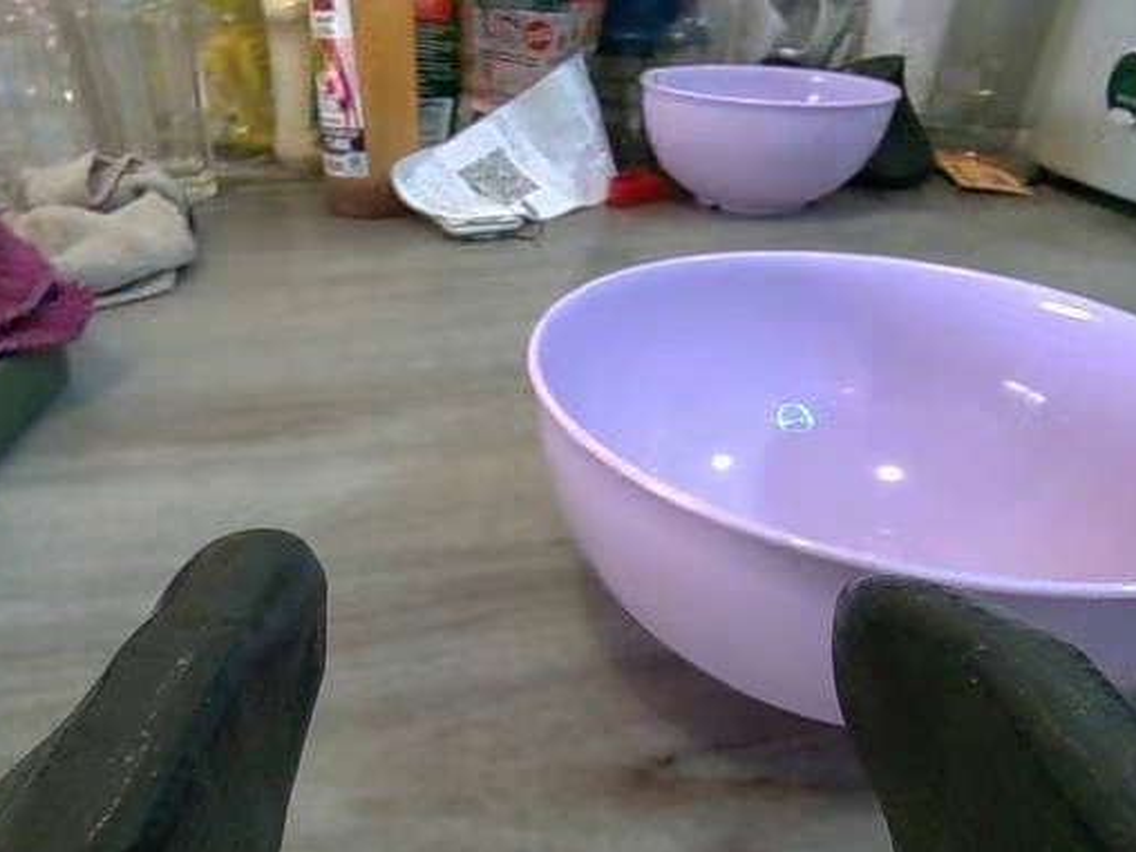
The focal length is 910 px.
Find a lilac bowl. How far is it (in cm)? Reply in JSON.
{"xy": [761, 139], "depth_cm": 45.7}
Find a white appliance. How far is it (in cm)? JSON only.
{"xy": [1132, 79], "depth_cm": 47.9}
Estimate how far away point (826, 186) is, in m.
0.485
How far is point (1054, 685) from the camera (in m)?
0.070
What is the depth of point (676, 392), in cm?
22.6
